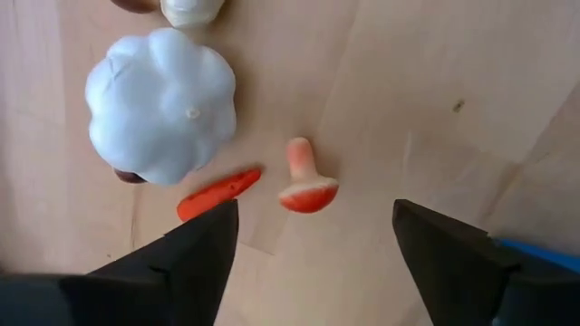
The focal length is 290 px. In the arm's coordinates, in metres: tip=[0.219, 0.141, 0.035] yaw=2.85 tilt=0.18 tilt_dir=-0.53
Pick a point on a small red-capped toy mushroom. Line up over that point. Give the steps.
Small red-capped toy mushroom: pixel (311, 191)
Where the gripper would land: (324, 192)
Offset right in the picture ≈ -0.006 m
Offset up in the picture ≈ 0.000 m
Picture right, in the arm's axes = (cos(yaw), sin(yaw)) = (cos(2.85), sin(2.85)) = (-0.958, 0.287)
Picture up, in the arm's axes = (-sin(yaw), cos(yaw)) = (-0.287, -0.958)
Move = offset right × picture right + offset up × picture up = -0.006 × (-0.958, 0.287) + 0.000 × (-0.287, -0.958) = (0.006, -0.002) m
Target = tip + move = (0.219, 0.141) + (0.006, -0.002) = (0.225, 0.139) m
Distance to move = √(0.006² + (-0.002)²) = 0.006 m
Already lined up (within 0.02 m)? 0.006 < 0.02, so yes
